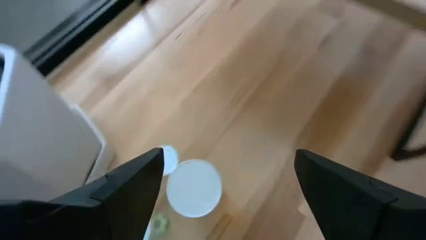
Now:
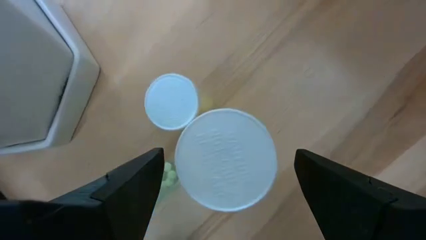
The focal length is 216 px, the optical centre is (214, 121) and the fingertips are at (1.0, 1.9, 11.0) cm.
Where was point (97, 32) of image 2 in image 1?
[115, 131]
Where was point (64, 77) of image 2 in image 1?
[94, 157]
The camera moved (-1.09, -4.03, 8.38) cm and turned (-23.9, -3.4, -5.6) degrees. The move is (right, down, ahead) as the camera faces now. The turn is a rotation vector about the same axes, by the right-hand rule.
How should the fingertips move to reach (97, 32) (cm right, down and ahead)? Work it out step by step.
In image 1: (115, 131)
Lens distortion: small
Corrected for the turn = (115, 131) rotated by (23.9, 3.4, 5.6) degrees = (127, 28)
Disparity in x = 127 - 97 = 30 px
Pixels from centre = 127 - 214 = -87 px
Depth = (focal length * move right - pixels from centre * move ahead) / disparity = (216 * (-1.09) - (-87) * 8.38) / 30 = (-235.44 - (-729.06)) / 30 = 493.62 / 30 = 16.5 cm
Right of the camera = (x - centre x) * depth / focal length = (97 - 214) * 16.5 / 216 = -8.9 cm
Down from the camera = (y - centre y) * depth / focal length = (32 - 121) * 16.5 / 216 = -6.8 cm
Offset = (right, down, depth) - fingertips = (-8.9, -6.8, 16.5) - (1.0, 1.9, 11.0) = (-9.9, -8.7, 5.5) cm
Between the fingers? no
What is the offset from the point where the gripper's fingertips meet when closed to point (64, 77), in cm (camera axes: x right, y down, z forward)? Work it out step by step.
In image 1: (94, 157)
Lens distortion: small
Corrected for the turn = (94, 157) rotated by (23.9, 3.4, 5.6) degrees = (109, 54)
Disparity in x = 109 - 64 = 45 px
Pixels from centre = 109 - 214 = -105 px
Depth = (focal length * move right - pixels from centre * move ahead) / disparity = (216 * (-1.09) - (-105) * 8.38) / 45 = (-235.44 - (-879.9)) / 45 = 644.46 / 45 = 14.3 cm
Right of the camera = (x - centre x) * depth / focal length = (64 - 214) * 14.3 / 216 = -9.9 cm
Down from the camera = (y - centre y) * depth / focal length = (77 - 121) * 14.3 / 216 = -2.9 cm
Offset = (right, down, depth) - fingertips = (-9.9, -2.9, 14.3) - (1.0, 1.9, 11.0) = (-10.9, -4.8, 3.3) cm
Between the fingers? no
